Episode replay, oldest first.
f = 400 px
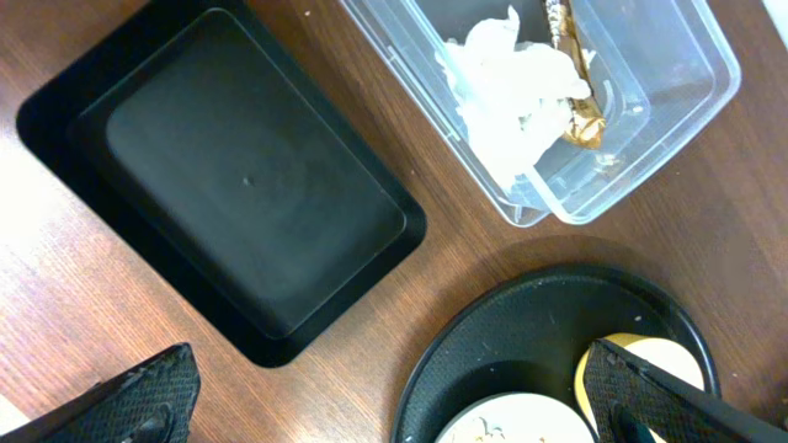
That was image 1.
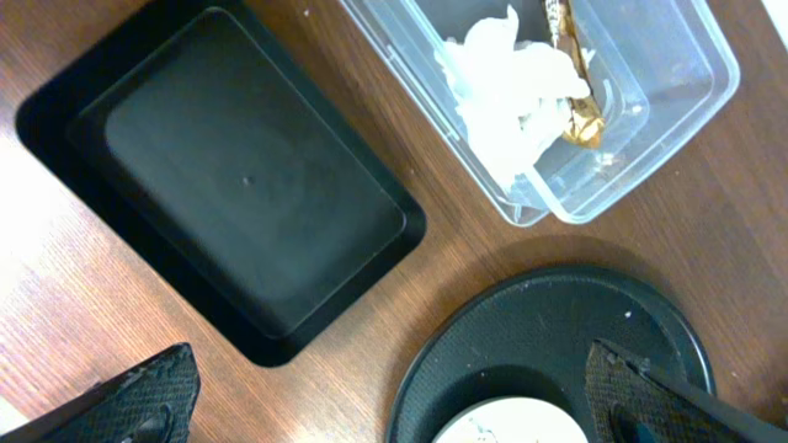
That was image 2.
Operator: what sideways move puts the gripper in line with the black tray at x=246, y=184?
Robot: Left by 5.1 inches
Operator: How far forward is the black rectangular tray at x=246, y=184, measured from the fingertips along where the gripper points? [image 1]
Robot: 10.0 inches
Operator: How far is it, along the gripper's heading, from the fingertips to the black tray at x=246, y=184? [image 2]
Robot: 10.0 inches
